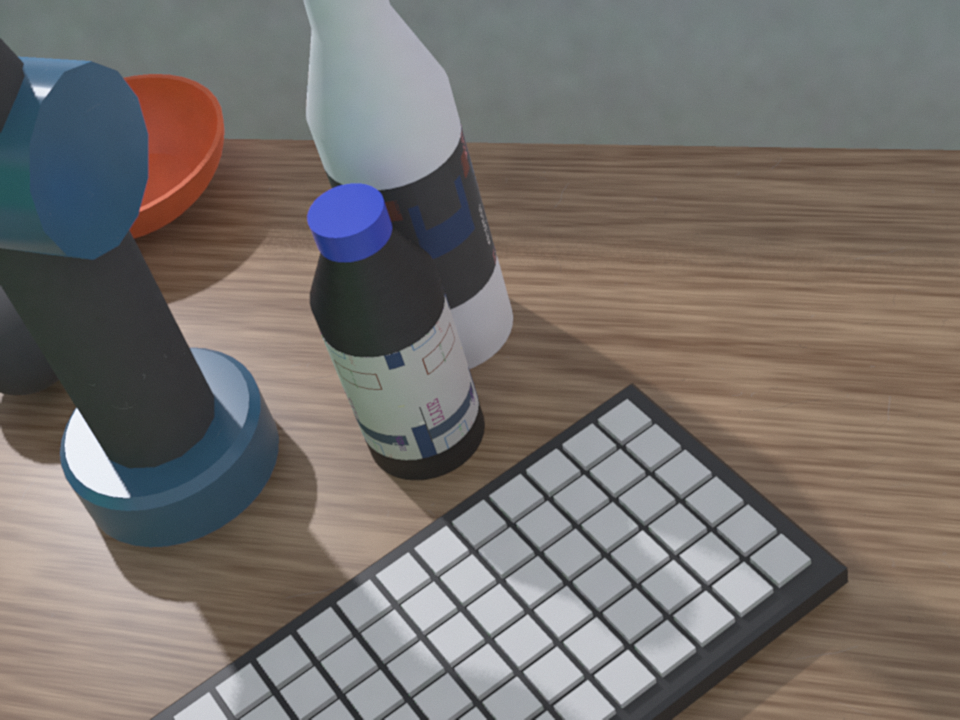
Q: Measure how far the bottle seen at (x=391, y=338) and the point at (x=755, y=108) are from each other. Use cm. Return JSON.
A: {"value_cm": 40.2}
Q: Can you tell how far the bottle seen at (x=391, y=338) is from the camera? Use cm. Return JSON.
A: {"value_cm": 59.9}
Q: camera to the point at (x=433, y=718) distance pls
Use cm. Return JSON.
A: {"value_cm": 56.6}
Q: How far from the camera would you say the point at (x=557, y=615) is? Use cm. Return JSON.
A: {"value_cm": 58.5}
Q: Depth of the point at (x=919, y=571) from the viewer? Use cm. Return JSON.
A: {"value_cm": 58.5}
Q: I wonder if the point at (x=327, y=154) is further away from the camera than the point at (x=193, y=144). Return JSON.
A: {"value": false}
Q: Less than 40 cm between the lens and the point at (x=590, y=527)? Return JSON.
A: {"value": false}
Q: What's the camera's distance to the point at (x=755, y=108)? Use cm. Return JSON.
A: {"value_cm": 91.8}
